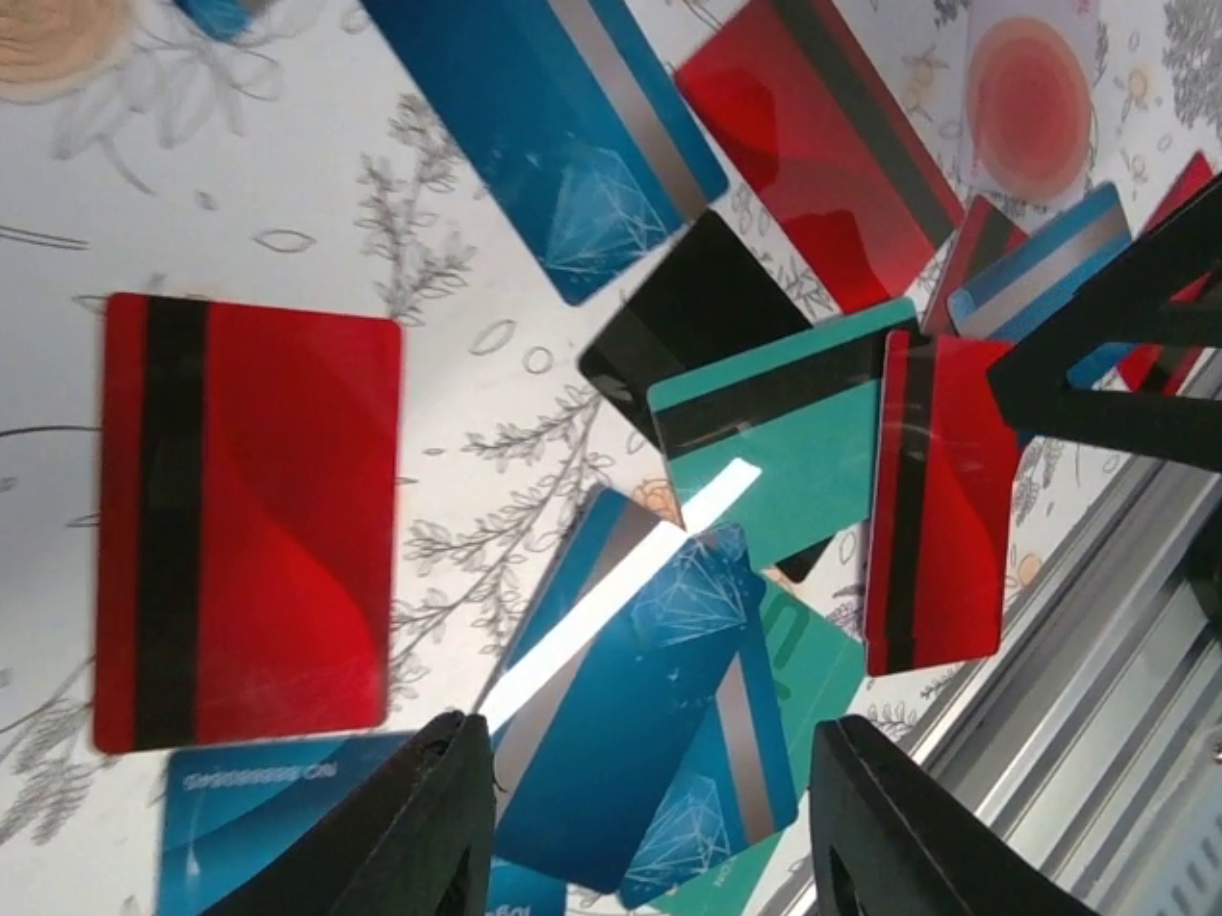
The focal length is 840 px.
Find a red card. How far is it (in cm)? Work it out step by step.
Position in the image: (249, 462)
Edges: (240, 740), (254, 307)
Size in pixels = √((254 - 240)² + (740 - 307)²) = 433 px
Real size ≈ 8.5 cm
Depth = focal length · real size / size in pixels = 840 · 8.5 / 433 = 16.5 cm
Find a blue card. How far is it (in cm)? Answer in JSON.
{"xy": [537, 72], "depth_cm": 18.2}
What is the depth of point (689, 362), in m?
0.203
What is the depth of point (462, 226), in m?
0.177
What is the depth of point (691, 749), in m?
0.209
